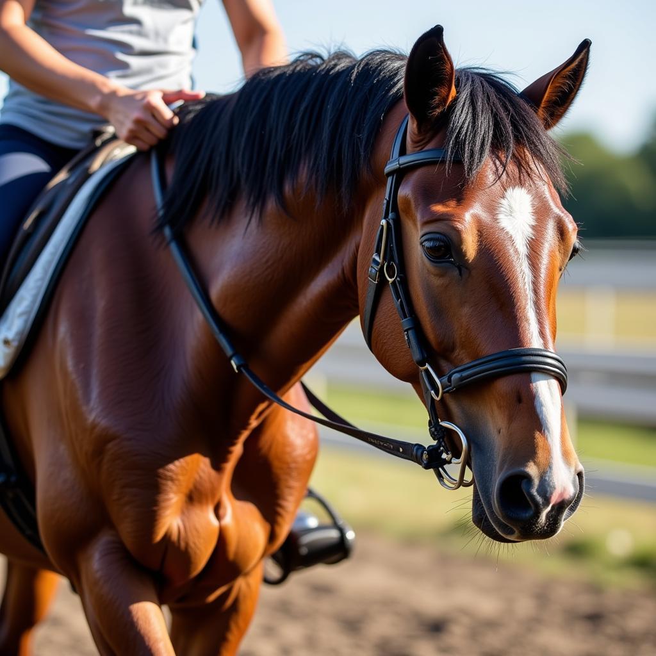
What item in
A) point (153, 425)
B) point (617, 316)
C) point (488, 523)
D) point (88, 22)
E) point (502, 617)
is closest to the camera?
point (488, 523)

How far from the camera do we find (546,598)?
179 inches

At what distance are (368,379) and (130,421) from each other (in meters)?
5.32

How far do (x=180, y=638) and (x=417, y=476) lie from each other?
471 centimetres

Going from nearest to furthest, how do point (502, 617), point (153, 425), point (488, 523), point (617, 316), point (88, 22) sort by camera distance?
point (488, 523) → point (153, 425) → point (88, 22) → point (502, 617) → point (617, 316)

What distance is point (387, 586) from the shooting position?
4.84m

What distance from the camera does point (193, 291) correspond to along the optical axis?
7.09 feet

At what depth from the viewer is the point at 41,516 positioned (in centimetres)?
219

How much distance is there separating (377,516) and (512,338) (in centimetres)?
473

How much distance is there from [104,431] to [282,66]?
1.09 meters

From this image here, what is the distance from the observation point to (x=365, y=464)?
7516mm

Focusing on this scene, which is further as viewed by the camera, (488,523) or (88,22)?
(88,22)

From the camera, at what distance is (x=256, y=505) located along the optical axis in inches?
92.2

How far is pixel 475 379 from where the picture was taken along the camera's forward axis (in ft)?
5.34

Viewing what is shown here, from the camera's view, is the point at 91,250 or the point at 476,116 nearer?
the point at 476,116

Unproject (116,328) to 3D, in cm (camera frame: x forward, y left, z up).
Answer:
(217, 56, 0)

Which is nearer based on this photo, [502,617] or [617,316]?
[502,617]

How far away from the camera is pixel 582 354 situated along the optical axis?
598 cm

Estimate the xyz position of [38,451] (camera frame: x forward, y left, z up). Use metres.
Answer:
(2.27, 0.81, -0.34)

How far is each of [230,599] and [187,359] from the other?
800 mm

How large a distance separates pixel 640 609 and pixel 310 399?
9.06 ft

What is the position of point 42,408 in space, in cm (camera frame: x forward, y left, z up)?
(228, 80, -22)

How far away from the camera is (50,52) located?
2.41 m
